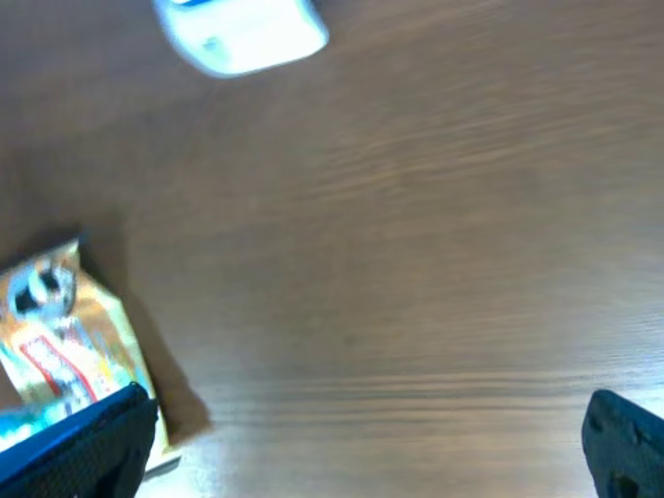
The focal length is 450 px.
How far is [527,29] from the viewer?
0.276 meters

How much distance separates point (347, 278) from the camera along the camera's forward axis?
1.091 feet

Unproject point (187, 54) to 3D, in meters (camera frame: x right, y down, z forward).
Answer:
(-0.111, -0.150, 0.355)

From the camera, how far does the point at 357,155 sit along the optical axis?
0.320 metres

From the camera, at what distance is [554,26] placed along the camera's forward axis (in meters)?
0.271

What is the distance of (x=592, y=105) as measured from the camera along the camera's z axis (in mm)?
269

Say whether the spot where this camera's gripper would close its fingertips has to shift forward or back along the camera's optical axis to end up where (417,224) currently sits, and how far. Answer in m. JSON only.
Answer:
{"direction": "forward", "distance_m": 0.217}

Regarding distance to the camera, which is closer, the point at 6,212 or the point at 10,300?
the point at 10,300

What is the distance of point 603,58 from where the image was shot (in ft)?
0.867

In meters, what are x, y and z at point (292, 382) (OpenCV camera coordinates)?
(-0.030, 0.105, 0.357)

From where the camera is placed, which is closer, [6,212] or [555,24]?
[555,24]

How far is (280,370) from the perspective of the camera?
359 mm

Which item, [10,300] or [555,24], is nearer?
[555,24]

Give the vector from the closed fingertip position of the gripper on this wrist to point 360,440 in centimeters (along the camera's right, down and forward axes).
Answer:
(1.5, 11.2, 24.9)

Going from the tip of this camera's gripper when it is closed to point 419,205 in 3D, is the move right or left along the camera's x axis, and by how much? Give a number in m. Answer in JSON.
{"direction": "right", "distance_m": 0.054}

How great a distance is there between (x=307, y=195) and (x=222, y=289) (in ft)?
0.346

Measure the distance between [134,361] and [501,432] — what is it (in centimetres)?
29.5

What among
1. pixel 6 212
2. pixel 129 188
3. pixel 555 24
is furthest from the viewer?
pixel 6 212

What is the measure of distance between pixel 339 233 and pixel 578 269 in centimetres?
16.5

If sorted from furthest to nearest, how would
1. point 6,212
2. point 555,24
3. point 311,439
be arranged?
point 6,212
point 311,439
point 555,24

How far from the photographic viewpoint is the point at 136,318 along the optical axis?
39.8 cm

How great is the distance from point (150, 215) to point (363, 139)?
0.190 m

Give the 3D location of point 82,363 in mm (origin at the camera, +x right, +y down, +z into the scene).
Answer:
(-202, 93, 380)

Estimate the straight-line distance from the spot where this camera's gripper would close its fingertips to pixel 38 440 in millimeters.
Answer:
57

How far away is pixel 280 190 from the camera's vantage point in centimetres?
34.2

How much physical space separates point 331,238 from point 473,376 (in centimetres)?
14.2

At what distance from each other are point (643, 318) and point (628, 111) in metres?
0.132
